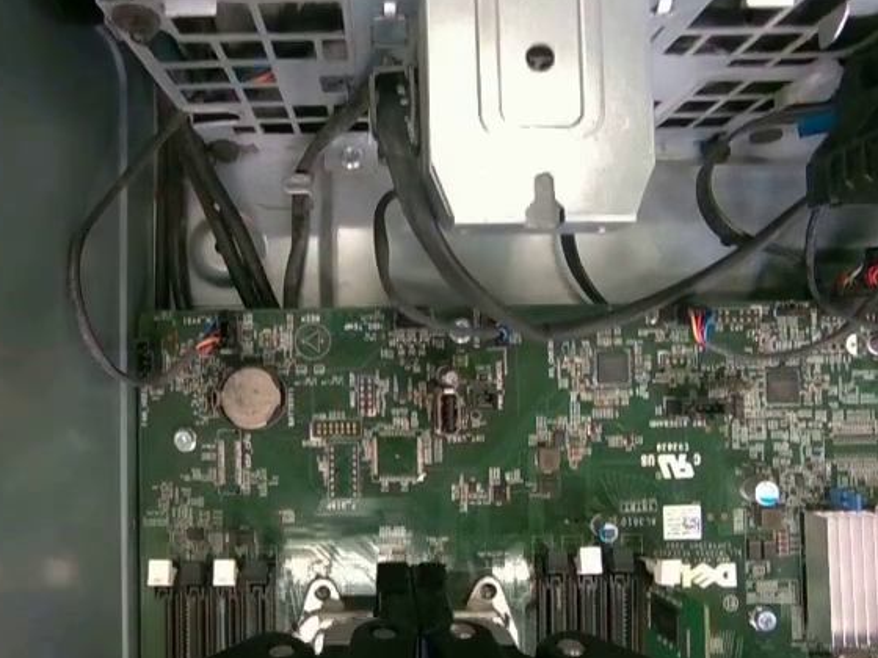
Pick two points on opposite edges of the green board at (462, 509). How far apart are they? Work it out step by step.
Actual size ≈ 22.5 cm
Opposite edges: (140, 504), (800, 515)
Size in the image = √((800 − 140)² + (515 − 504)²) = 660 px
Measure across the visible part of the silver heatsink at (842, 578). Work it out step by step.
Actual size ≈ 4.4 cm
Opposite edges: (842, 513), (842, 649)
Size in the image = 649 − 513 = 136 px
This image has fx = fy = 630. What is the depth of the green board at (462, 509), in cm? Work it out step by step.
Distance = focal length × actual size / size in the image = 630 × 22.5 / 660 = 21.5 cm
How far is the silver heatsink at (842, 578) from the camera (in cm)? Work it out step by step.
Distance = focal length × actual size / size in the image = 630 × 4.4 / 136 = 20.4 cm
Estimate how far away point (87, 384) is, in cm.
18.2
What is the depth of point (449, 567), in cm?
20.9
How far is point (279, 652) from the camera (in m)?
0.107
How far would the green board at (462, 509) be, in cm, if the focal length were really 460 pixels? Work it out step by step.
Distance = focal length × actual size / size in the image = 460 × 22.5 / 660 = 15.7 cm
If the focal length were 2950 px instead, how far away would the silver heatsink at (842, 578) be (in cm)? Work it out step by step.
Distance = focal length × actual size / size in the image = 2950 × 4.4 / 136 = 95.4 cm
